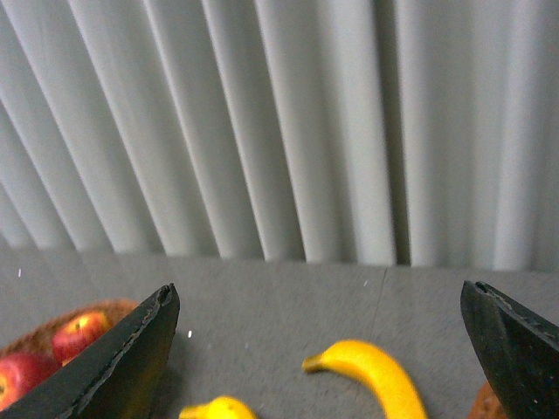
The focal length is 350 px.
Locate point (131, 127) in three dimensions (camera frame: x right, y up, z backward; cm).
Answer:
(-27.8, 16.1, -64.8)

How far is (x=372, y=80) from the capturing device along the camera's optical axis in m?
0.454

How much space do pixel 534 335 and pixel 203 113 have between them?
58.2 centimetres

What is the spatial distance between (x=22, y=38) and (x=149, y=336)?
77.0 centimetres

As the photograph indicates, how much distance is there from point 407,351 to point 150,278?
0.511m

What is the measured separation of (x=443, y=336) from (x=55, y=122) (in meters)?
0.804

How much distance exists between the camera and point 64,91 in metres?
0.653

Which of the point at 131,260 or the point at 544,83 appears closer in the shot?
the point at 544,83

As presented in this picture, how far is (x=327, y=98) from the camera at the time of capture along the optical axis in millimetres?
521

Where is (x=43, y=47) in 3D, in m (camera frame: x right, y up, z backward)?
(-0.425, 0.299, -0.618)

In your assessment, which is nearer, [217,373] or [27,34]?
[217,373]

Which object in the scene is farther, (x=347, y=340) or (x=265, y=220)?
(x=265, y=220)

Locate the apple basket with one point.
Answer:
(106,307)

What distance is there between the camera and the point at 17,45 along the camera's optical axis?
648 mm

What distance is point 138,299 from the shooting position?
2.104ft

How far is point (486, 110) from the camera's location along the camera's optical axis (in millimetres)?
449

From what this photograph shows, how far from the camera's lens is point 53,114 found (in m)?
0.684

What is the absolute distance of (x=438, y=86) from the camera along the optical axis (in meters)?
0.449

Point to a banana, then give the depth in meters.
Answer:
(375, 375), 0.343 meters
